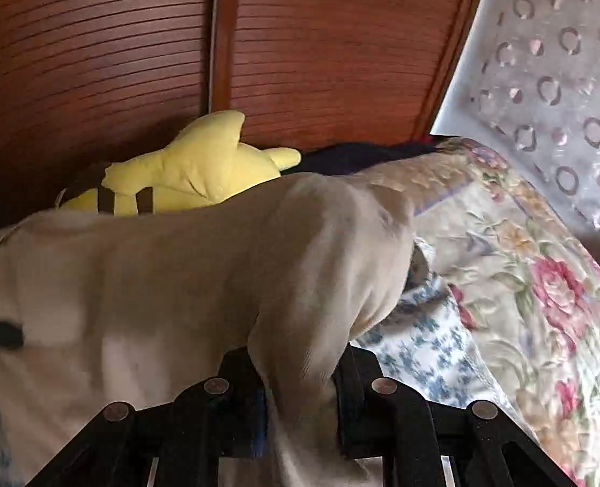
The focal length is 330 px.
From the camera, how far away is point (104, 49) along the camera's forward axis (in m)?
0.455

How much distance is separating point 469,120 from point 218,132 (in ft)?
5.892

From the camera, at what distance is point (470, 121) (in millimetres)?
1718

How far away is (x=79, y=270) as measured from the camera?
0.148 meters

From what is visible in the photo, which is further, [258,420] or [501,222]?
[501,222]

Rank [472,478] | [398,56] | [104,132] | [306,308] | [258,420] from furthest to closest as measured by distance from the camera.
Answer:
[398,56] > [104,132] > [306,308] > [258,420] > [472,478]

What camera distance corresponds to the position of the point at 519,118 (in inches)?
56.30

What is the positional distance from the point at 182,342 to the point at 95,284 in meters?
0.058

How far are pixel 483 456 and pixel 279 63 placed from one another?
0.737m

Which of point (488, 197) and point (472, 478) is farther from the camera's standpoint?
point (488, 197)

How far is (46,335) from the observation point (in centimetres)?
13.2

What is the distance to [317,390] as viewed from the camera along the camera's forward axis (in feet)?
0.263

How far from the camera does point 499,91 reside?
4.850 ft

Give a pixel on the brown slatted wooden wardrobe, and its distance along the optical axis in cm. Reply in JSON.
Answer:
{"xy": [86, 35], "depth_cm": 41.3}

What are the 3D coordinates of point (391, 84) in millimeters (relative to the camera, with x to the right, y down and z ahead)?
(257, -448, 840)

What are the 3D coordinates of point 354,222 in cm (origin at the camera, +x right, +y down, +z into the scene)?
(1.9, -0.8, 11.7)

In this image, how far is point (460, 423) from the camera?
2.60 inches

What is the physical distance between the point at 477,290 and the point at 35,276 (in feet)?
2.379
